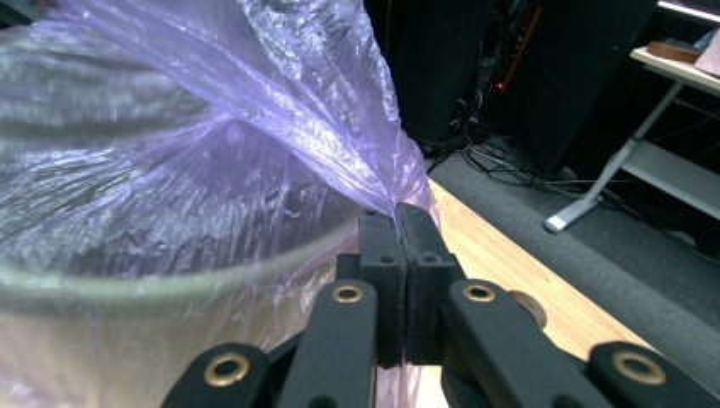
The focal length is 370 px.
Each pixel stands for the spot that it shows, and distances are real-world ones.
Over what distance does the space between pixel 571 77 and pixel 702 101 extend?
499mm

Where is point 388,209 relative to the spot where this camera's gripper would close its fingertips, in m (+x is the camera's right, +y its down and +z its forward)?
(0.000, -0.005, 0.003)

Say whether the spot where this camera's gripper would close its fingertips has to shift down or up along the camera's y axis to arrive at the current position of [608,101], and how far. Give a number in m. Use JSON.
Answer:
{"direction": "up", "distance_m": 0.419}

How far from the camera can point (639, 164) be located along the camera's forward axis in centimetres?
156.5

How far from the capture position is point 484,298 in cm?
6.8

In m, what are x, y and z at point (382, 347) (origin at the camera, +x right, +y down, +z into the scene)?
(0.005, 0.031, 0.081)

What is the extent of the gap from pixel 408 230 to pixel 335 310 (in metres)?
0.035

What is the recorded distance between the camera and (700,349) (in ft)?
4.106

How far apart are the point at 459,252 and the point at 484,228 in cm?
6.6

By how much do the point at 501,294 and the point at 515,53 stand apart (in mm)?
2081

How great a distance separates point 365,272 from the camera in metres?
0.078

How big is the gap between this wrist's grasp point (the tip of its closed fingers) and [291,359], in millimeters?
56

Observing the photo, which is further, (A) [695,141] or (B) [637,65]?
(A) [695,141]

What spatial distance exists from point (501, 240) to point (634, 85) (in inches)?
58.46

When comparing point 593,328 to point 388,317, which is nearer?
point 388,317

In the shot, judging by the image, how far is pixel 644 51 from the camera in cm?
115.6

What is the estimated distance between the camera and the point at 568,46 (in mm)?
1541

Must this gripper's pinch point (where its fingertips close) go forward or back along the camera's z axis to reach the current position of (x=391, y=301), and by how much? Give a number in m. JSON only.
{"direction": "back", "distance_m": 0.034}

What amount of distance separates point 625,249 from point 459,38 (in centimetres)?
114.7

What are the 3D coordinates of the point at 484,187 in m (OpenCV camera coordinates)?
(0.595, -0.076, 1.749)

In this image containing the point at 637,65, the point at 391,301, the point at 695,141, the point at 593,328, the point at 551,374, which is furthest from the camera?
the point at 695,141

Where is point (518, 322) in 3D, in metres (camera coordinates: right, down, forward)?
(0.026, 0.019, 0.061)

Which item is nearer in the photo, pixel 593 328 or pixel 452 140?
pixel 593 328

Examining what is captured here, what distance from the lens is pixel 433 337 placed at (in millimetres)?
80

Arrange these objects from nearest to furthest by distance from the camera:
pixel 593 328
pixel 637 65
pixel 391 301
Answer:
1. pixel 391 301
2. pixel 593 328
3. pixel 637 65

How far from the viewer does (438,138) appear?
1728 millimetres

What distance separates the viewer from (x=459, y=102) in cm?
173.3
